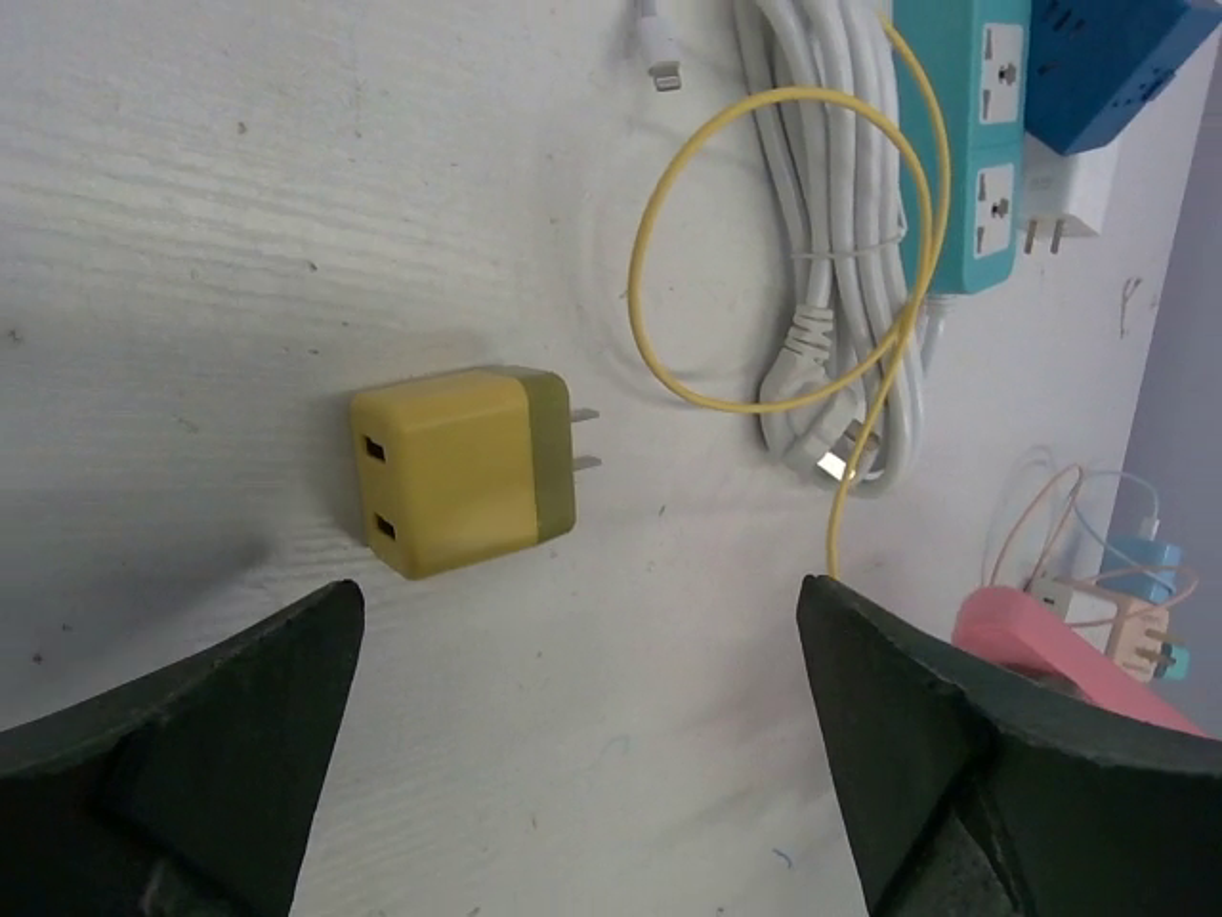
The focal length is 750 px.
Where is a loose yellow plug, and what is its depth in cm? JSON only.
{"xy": [464, 474], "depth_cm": 16.0}
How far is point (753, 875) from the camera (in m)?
0.332
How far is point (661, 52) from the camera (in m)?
0.189
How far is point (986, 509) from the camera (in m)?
0.431
